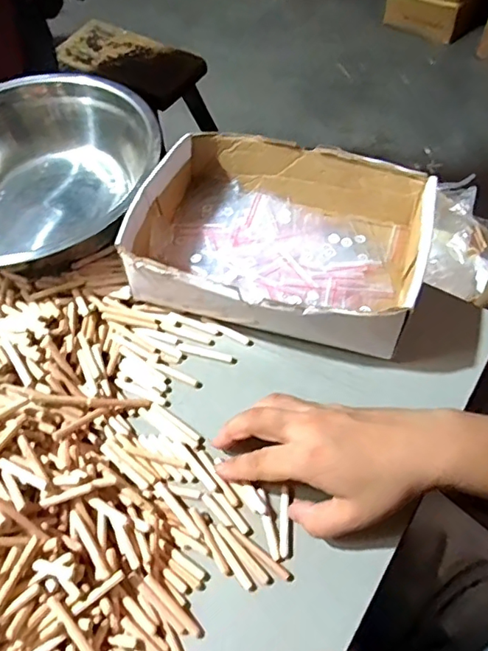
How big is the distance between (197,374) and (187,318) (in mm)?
56

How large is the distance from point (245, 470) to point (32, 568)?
0.485ft

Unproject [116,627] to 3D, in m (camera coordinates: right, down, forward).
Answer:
(-0.082, 0.192, 0.329)

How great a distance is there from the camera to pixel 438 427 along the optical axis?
1.089ft

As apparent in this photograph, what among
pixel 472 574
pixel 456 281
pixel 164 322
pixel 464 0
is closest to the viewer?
pixel 164 322

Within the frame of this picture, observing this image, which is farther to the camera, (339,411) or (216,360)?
(216,360)

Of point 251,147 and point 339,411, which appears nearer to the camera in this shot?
point 339,411

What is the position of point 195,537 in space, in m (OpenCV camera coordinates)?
(-0.034, 0.148, 0.359)

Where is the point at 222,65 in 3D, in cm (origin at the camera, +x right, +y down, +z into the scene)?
(-7.2, -86.6, 172.1)

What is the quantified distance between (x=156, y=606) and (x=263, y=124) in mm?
1610

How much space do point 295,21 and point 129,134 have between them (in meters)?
1.604

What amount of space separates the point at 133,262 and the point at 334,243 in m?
0.192

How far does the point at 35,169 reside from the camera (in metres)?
0.572

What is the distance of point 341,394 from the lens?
0.421 meters

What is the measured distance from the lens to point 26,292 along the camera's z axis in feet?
1.530

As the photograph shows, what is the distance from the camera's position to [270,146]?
494mm

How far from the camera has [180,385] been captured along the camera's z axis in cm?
43.0

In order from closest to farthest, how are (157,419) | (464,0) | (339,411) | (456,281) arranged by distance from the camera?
(339,411) < (157,419) < (456,281) < (464,0)

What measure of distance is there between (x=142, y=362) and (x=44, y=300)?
10.9cm

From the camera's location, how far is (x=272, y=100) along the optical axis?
5.669 feet

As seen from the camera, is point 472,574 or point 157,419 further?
point 472,574

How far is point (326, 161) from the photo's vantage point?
0.487m

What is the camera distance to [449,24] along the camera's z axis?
191.0cm
